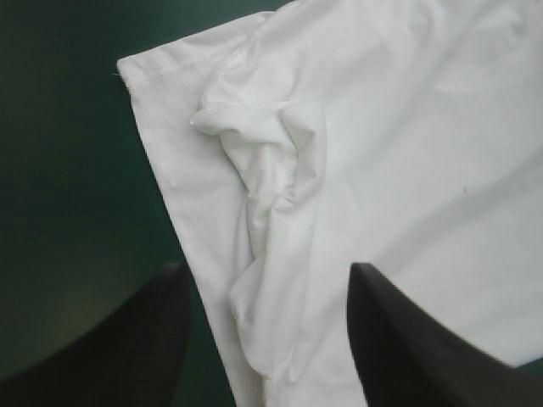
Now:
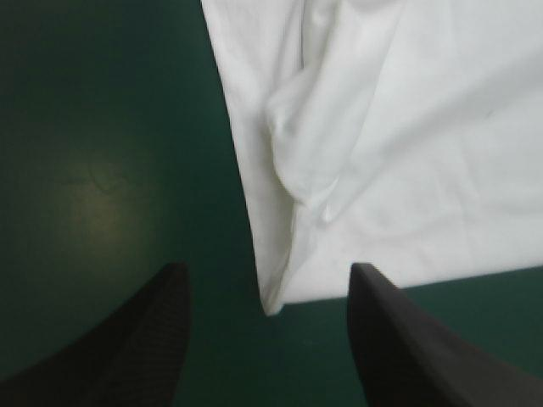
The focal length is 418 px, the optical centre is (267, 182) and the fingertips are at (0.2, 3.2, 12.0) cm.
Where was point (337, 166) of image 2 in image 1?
[290, 339]
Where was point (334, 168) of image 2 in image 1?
[289, 341]
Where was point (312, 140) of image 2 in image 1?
[267, 324]
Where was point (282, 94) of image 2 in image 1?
[241, 284]
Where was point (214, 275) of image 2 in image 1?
out of view
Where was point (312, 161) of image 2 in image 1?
[270, 341]
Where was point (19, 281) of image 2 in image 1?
out of view
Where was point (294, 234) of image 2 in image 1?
[266, 404]
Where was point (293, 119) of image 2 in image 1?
[250, 309]
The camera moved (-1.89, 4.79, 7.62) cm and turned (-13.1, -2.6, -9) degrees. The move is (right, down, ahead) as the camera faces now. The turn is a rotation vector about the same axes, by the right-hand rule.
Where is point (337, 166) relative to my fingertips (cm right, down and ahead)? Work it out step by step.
In image 1: (290, 339)
Lens distortion: small
With the camera's turn undone = (290, 339) rotated by (13.1, 2.6, 9) degrees = (291, 240)
Parallax in y = 240 - 166 = 74 px
Pixels from centre = 240 - 182 = 58 px
Depth = (focal length · move down - pixels from centre · move ahead) / parallax = (418 · 4.79 - 58 · 7.62) / 74 = (2002.22 - 441.96) / 74 = 1560.26 / 74 = 21.1 cm
Right of the camera = (x - centre x) · depth / focal length = (337 - 267) · 21.1 / 418 = 3.5 cm
Down from the camera = (y - centre y) · depth / focal length = (166 - 182) · 21.1 / 418 = -0.8 cm
From the fingertips = (right, down, depth) - fingertips = (3.5, -0.8, 21.1) - (0.2, 3.2, 12.0) = (3.3, -4.0, 9.1) cm
Between the fingers? no
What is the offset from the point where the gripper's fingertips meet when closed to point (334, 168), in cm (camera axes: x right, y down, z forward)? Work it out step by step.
In image 1: (289, 341)
Lens distortion: small
With the camera's turn undone = (289, 341) rotated by (13.1, 2.6, 9) degrees = (290, 242)
Parallax in y = 242 - 168 = 74 px
Pixels from centre = 242 - 182 = 60 px
Depth = (focal length · move down - pixels from centre · move ahead) / parallax = (418 · 4.79 - 60 · 7.62) / 74 = (2002.22 - 457.2) / 74 = 1545.02 / 74 = 20.9 cm
Right of the camera = (x - centre x) · depth / focal length = (334 - 267) · 20.9 / 418 = 3.4 cm
Down from the camera = (y - centre y) · depth / focal length = (168 - 182) · 20.9 / 418 = -0.7 cm
From the fingertips = (right, down, depth) - fingertips = (3.4, -0.7, 20.9) - (0.2, 3.2, 12.0) = (3.2, -3.9, 8.9) cm
Between the fingers? no
